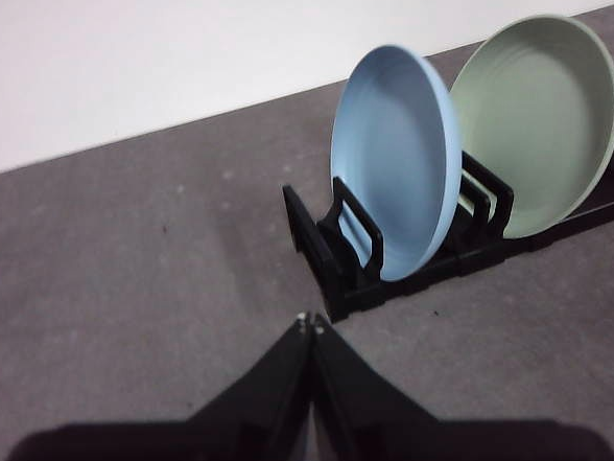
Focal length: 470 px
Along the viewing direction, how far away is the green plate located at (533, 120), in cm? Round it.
Approx. 45 centimeters.

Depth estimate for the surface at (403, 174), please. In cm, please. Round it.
Approx. 42 centimeters.

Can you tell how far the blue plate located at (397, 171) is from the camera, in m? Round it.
Approx. 0.43 meters.

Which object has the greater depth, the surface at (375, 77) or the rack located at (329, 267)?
The surface at (375, 77).

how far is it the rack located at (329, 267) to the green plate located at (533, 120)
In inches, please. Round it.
Approx. 10 inches.

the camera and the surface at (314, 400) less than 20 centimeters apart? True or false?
True.

